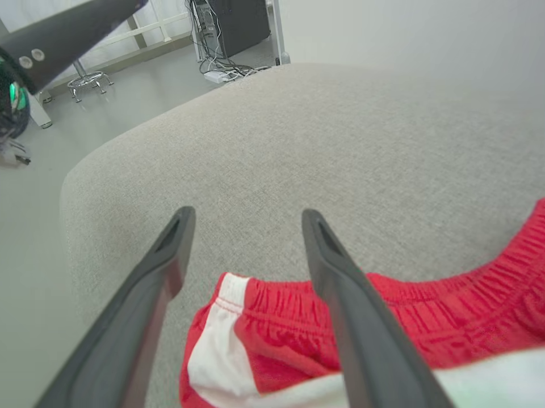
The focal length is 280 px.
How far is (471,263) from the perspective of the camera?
0.158 metres

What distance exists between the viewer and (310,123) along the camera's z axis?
30.9 cm

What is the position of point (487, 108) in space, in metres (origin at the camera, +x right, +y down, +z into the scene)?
(0.218, -0.097, 0.289)

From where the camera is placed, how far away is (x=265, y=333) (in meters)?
0.127

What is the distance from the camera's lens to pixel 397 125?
278mm

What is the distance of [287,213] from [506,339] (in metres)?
0.137

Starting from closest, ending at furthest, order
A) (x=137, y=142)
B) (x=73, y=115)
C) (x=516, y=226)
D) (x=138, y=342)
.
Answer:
1. (x=138, y=342)
2. (x=516, y=226)
3. (x=137, y=142)
4. (x=73, y=115)

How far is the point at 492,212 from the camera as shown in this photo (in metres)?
0.181

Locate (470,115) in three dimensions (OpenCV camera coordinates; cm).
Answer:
(19.3, -8.6, 27.8)

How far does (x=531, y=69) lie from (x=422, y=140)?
0.440 m

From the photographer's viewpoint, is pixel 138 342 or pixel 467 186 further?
pixel 467 186

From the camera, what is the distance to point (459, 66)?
582mm

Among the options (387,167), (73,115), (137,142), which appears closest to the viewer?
(387,167)

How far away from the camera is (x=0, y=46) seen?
9.9cm

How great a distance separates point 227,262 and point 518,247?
6.28 inches

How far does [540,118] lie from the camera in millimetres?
262

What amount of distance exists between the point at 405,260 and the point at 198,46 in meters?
2.220

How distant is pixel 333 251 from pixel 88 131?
2.032 meters

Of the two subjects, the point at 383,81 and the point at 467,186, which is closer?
the point at 467,186

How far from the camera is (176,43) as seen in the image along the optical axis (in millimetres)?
2763

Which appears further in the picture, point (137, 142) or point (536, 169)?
point (137, 142)

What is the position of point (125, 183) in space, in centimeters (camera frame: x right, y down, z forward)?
(-16.7, -2.3, 30.0)

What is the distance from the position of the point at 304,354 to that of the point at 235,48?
7.267 feet
